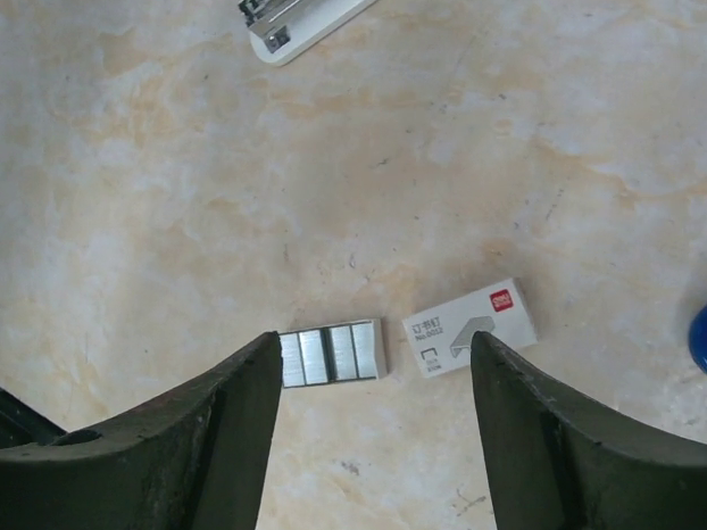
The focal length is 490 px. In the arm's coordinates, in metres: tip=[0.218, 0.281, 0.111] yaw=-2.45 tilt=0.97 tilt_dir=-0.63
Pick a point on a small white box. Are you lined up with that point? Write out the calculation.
Small white box: at (490, 311)
Spot straight below the gripper: (438, 329)
Offset right in the picture ≈ 0.024 m
Offset up in the picture ≈ 0.009 m
Picture right, in the arm's axes = (cos(yaw), sin(yaw)) = (cos(-2.45), sin(-2.45)) = (-0.770, -0.638)
Picture up, in the arm's axes = (-sin(yaw), cos(yaw)) = (0.638, -0.770)
Move = offset right * picture right + offset up * picture up = 0.024 * (-0.770, -0.638) + 0.009 * (0.638, -0.770) = (-0.013, -0.022) m
New position = tip + move = (0.218, 0.281) + (-0.013, -0.022) = (0.205, 0.259) m
Length of the move = sqrt((-0.013)^2 + (-0.022)^2) = 0.026 m
Lined up (within 0.02 m)? 0.026 >= 0.02, so no
